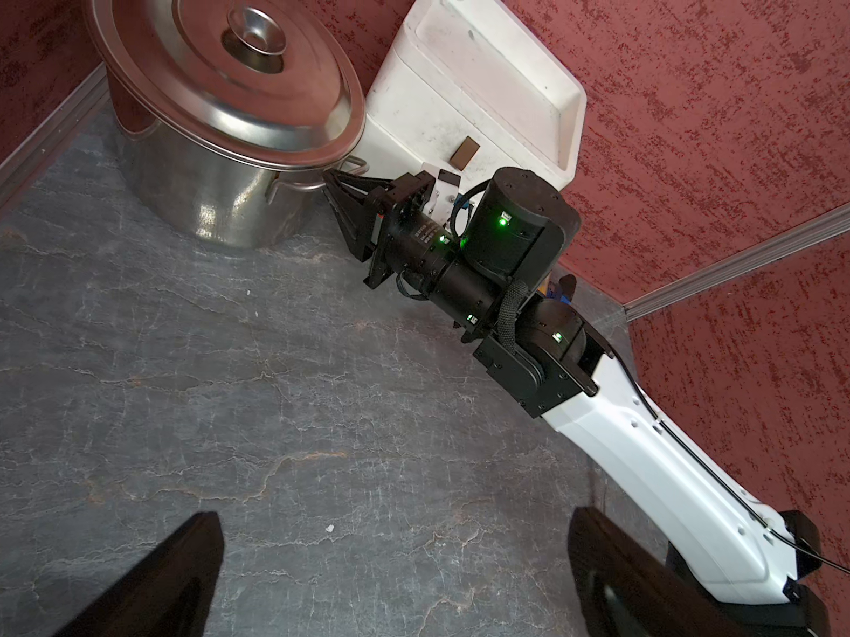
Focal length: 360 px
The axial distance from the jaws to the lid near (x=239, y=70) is 342 mm.
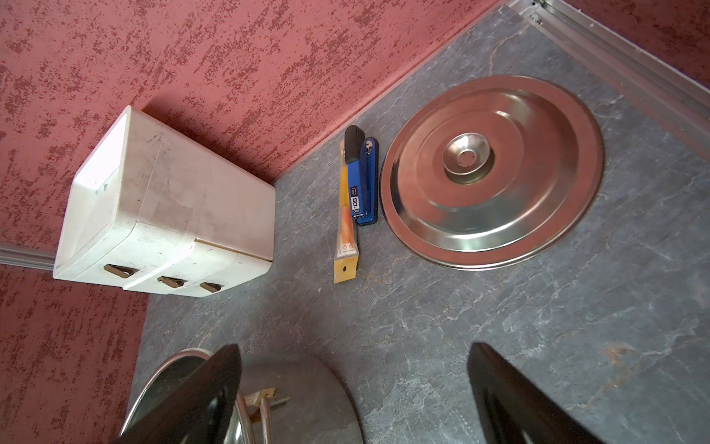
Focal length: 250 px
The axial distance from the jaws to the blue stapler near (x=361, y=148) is 342 mm.
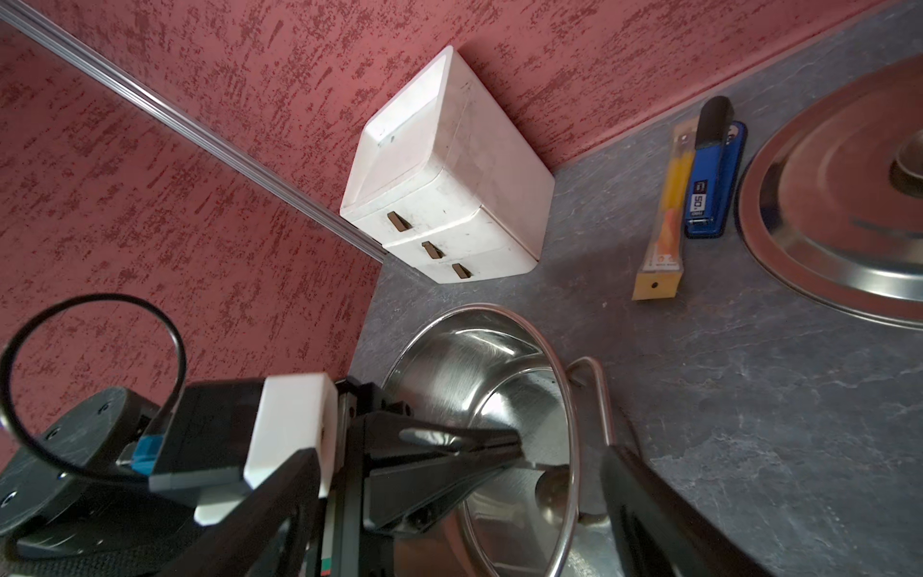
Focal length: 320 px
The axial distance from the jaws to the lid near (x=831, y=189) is 246 mm.
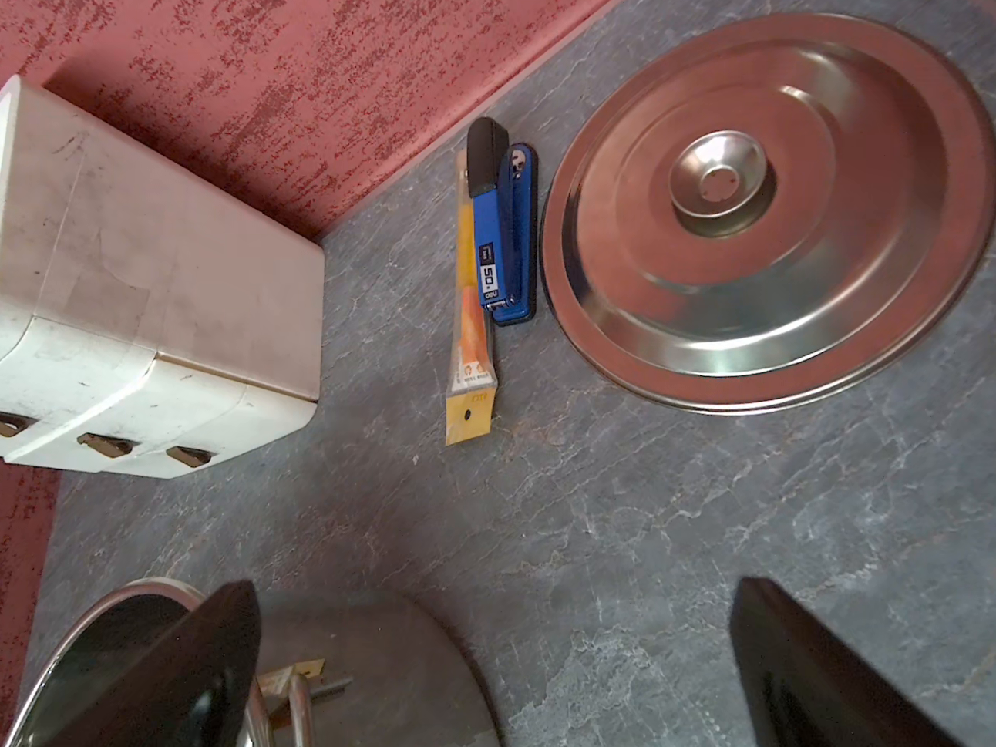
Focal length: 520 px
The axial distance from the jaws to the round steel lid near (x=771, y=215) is 239 mm.
